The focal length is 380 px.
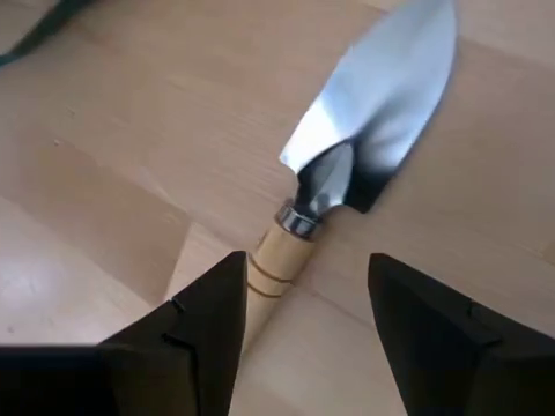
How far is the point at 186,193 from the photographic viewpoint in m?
0.155

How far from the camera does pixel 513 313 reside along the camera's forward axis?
11.3 cm

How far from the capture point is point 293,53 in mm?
130

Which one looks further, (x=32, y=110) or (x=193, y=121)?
(x=32, y=110)

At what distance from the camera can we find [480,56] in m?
0.108

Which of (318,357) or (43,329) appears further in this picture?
(43,329)

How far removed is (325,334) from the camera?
13.8 cm

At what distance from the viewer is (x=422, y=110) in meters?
0.113

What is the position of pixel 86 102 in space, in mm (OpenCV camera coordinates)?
(-88, -48, 171)

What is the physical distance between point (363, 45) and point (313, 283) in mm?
83

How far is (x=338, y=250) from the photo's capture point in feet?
0.433

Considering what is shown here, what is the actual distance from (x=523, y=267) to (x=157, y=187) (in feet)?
0.447

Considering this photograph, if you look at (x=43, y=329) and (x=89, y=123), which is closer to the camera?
(x=89, y=123)

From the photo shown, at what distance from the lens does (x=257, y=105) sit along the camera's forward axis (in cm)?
13.7

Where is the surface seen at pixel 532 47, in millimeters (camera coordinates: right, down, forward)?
(71, -44, 103)

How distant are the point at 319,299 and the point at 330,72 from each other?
0.080 m

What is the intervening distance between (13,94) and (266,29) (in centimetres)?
14.3

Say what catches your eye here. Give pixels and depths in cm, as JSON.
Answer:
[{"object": "wooden-handled trowel", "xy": [365, 110], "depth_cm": 11.9}]
